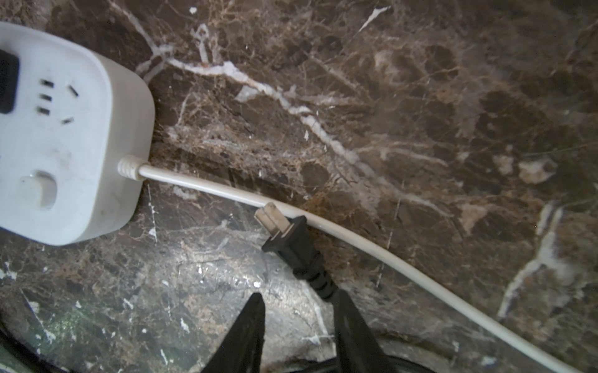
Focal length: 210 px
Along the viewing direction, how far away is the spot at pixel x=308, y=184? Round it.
About 12 centimeters
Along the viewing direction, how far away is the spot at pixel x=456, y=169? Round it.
About 11 centimeters
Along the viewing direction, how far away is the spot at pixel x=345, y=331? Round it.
About 7 centimeters
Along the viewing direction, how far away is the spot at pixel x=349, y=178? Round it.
About 12 centimeters
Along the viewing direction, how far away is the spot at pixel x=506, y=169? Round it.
About 11 centimeters
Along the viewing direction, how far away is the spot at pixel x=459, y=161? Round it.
About 11 centimeters
